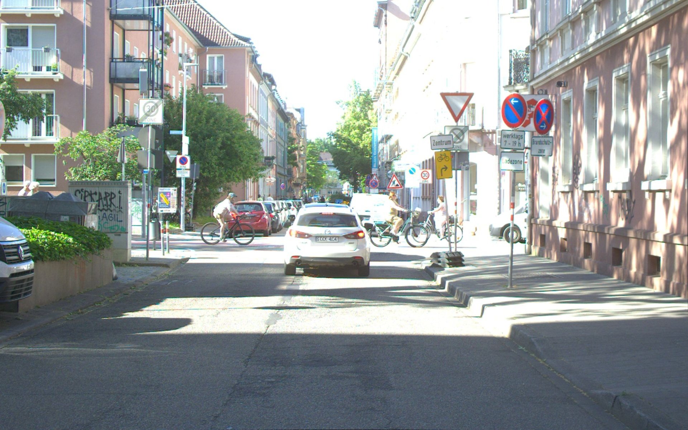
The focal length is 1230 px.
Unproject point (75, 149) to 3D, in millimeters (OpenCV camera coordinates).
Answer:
(-11576, -2646, 53368)

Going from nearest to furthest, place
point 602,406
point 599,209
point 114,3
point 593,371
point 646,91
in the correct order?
point 602,406, point 593,371, point 646,91, point 599,209, point 114,3

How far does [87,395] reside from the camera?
992cm

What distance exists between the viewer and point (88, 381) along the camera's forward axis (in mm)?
10722

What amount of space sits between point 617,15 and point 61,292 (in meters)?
11.1

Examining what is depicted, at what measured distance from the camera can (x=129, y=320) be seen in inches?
648

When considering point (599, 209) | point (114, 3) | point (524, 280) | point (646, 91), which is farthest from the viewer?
point (114, 3)

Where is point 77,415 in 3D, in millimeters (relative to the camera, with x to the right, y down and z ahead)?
(-1957, 1502, 9078)

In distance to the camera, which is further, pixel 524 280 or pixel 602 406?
pixel 524 280

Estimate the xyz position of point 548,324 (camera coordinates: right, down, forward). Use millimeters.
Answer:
(2460, 1346, 14611)

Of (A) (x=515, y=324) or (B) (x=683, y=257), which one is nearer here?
(A) (x=515, y=324)

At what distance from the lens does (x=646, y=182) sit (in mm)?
20089

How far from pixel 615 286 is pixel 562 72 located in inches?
338

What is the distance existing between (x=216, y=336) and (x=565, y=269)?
11.4 m

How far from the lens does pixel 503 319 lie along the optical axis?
53.3 feet

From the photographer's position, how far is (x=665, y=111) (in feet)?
62.7

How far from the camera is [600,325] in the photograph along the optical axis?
46.9ft

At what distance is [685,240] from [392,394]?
28.5ft

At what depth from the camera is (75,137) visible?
50.1m

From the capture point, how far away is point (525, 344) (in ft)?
45.7

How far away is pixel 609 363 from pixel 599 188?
12.1m

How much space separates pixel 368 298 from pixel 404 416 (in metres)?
11.5

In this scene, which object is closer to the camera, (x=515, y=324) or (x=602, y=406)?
(x=602, y=406)
